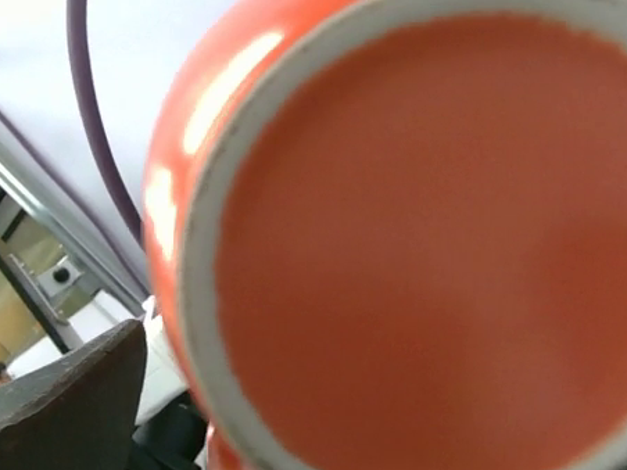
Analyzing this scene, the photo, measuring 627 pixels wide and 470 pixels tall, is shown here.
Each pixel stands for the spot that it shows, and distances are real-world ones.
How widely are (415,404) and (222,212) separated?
27mm

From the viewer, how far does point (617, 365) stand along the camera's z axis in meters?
0.056

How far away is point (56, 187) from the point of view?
759 millimetres

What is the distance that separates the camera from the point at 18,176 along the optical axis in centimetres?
74.6

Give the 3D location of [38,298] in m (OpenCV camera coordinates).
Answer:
(-0.338, 0.078, 0.651)

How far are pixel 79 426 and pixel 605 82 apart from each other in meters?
0.098

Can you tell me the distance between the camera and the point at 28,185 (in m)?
0.748

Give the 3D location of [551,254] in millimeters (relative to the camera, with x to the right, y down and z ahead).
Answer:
(23, 2, 54)

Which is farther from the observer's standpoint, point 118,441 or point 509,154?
point 118,441

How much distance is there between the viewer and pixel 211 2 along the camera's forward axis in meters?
0.615

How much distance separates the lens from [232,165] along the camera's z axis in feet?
0.158

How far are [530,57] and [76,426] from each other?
0.094m

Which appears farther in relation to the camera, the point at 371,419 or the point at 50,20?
the point at 50,20

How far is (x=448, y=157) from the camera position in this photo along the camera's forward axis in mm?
51

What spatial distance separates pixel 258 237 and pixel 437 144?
19 millimetres

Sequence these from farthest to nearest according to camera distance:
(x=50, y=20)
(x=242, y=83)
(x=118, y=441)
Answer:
(x=50, y=20)
(x=118, y=441)
(x=242, y=83)

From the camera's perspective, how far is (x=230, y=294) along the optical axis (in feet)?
0.168

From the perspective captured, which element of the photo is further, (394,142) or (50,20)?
(50,20)

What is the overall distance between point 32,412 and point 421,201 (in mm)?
68

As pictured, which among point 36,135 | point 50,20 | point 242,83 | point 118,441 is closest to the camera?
point 242,83

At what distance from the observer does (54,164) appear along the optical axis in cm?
75.0

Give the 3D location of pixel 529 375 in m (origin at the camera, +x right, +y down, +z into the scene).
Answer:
(0.022, 0.014, 0.055)
